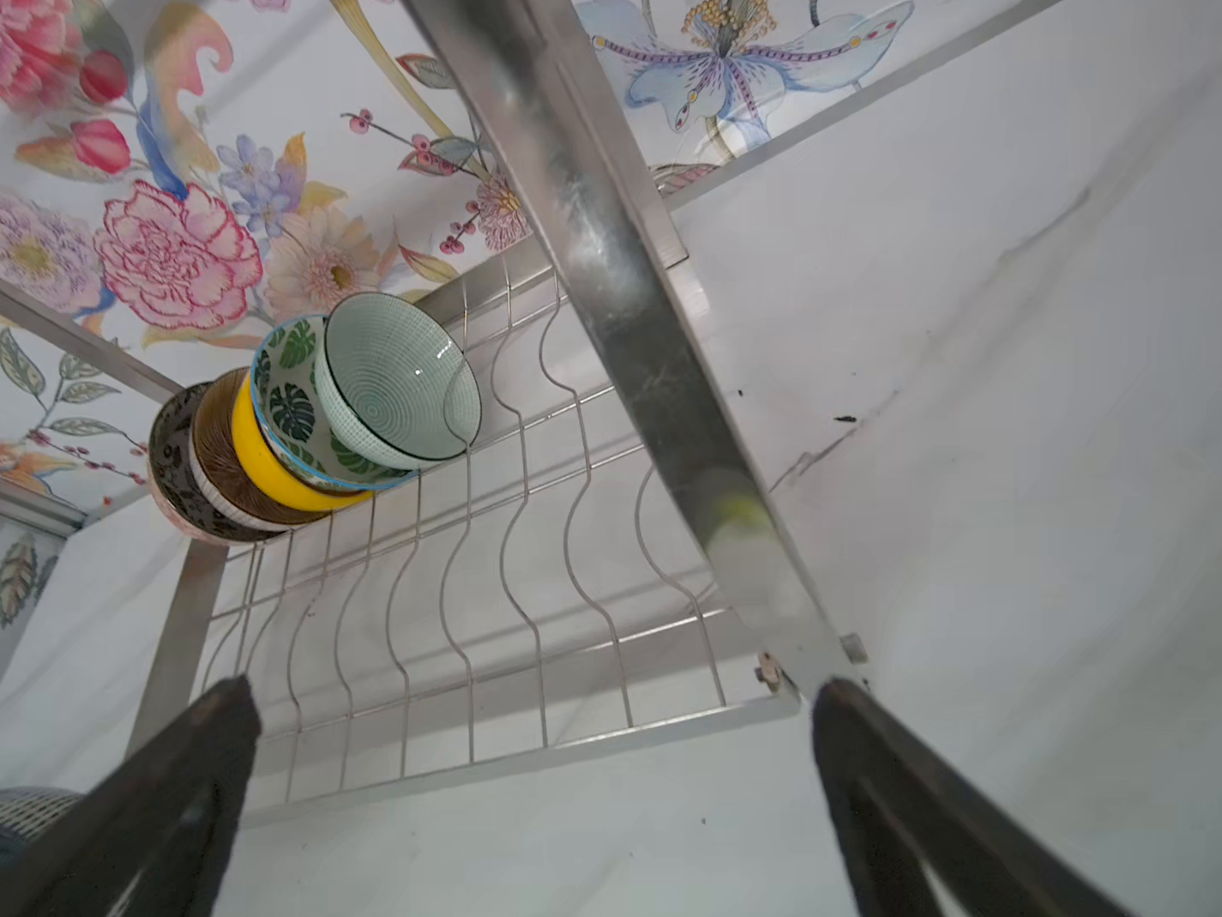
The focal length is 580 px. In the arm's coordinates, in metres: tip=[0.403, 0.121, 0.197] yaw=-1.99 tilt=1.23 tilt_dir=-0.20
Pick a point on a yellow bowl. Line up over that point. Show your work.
Yellow bowl: pixel (269, 473)
Going straight down, the gripper lands at: (785, 833)
Error right in the image ≈ -0.221 m
Error up in the image ≈ 0.158 m
Image right, in the arm's axes = (cos(yaw), sin(yaw)) = (cos(-1.99), sin(-1.99)) = (-0.407, -0.913)
Image up, in the arm's axes = (-sin(yaw), cos(yaw)) = (0.913, -0.407)
Move = error right × image right + error up × image up = -0.221 × (-0.407, -0.913) + 0.158 × (0.913, -0.407) = (0.234, 0.137) m
New position = tip + move = (0.403, 0.121) + (0.234, 0.137) = (0.637, 0.258) m
Length of the move = √(0.234² + 0.137²) = 0.271 m
Lined up already (within 0.02 m)? 0.271 ≥ 0.02, so no
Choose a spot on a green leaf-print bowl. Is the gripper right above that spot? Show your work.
Green leaf-print bowl: pixel (292, 420)
Going straight down, the gripper lands at: (785, 833)
Error right in the image ≈ -0.199 m
Error up in the image ≈ 0.179 m
Image right, in the arm's axes = (cos(yaw), sin(yaw)) = (cos(-1.99), sin(-1.99)) = (-0.407, -0.913)
Image up, in the arm's axes = (-sin(yaw), cos(yaw)) = (0.913, -0.407)
Move = error right × image right + error up × image up = -0.199 × (-0.407, -0.913) + 0.179 × (0.913, -0.407) = (0.244, 0.109) m
New position = tip + move = (0.403, 0.121) + (0.244, 0.109) = (0.647, 0.230) m
Length of the move = √(0.244² + 0.109²) = 0.267 m
Lined up (within 0.02 m)? 0.267 ≥ 0.02, so no
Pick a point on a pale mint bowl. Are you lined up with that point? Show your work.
Pale mint bowl: pixel (424, 395)
Going straight down, the gripper lands at: (785, 833)
Error right in the image ≈ -0.157 m
Error up in the image ≈ 0.220 m
Image right, in the arm's axes = (cos(yaw), sin(yaw)) = (cos(-1.99), sin(-1.99)) = (-0.407, -0.913)
Image up, in the arm's axes = (-sin(yaw), cos(yaw)) = (0.913, -0.407)
Move = error right × image right + error up × image up = -0.157 × (-0.407, -0.913) + 0.220 × (0.913, -0.407) = (0.265, 0.054) m
New position = tip + move = (0.403, 0.121) + (0.265, 0.054) = (0.668, 0.175) m
Length of the move = √(0.265² + 0.054²) = 0.270 m
Lined up (within 0.02 m)? 0.270 ≥ 0.02, so no
